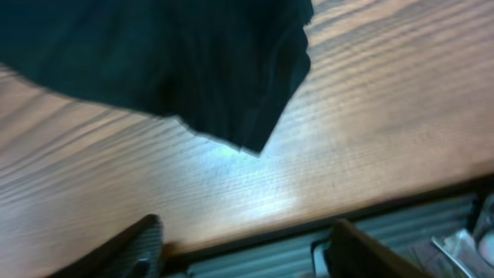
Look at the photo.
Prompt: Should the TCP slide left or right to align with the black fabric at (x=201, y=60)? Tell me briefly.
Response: Should be left.

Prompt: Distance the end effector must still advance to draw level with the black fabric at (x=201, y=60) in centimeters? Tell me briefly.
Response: The black fabric at (x=201, y=60): 9.9 cm.

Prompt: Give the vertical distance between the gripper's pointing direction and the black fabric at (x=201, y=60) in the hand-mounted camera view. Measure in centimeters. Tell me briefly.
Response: 4.7 cm up in the wrist view.

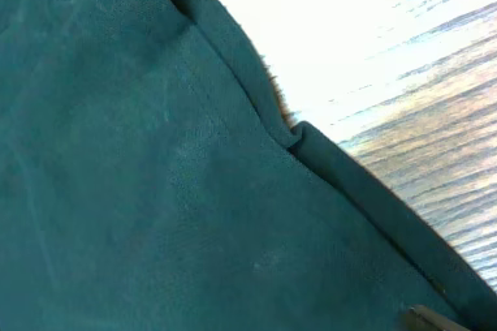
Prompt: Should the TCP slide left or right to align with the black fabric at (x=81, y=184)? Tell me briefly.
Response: Should be left.

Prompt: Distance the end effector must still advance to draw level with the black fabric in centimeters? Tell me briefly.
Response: The black fabric: 13.4 cm.

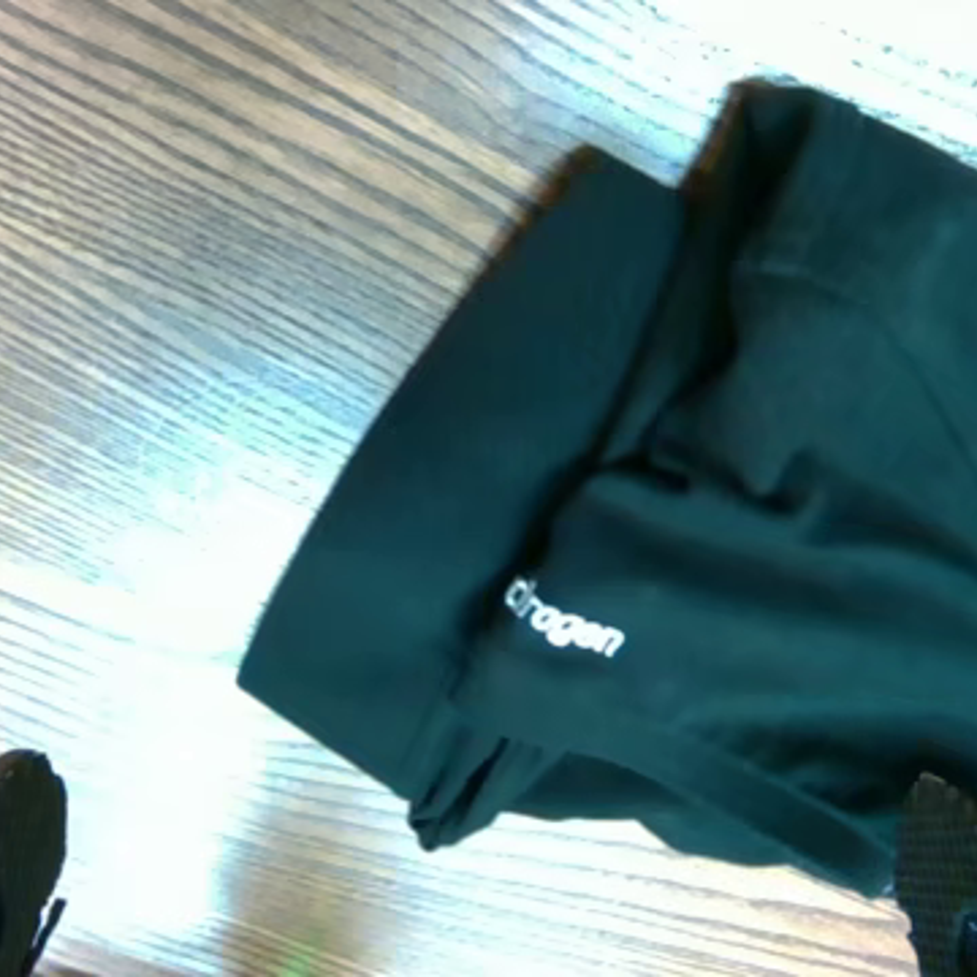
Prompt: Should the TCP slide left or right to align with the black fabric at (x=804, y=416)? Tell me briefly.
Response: Should be right.

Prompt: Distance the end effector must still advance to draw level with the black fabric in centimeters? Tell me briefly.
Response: The black fabric: 11.8 cm.

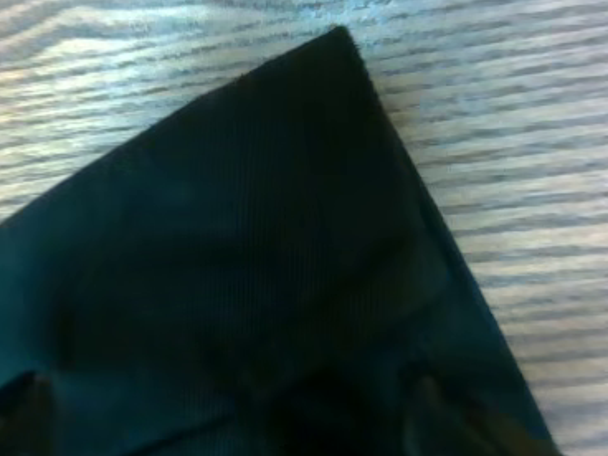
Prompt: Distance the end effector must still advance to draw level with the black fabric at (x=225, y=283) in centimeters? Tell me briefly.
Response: The black fabric: 1.5 cm.

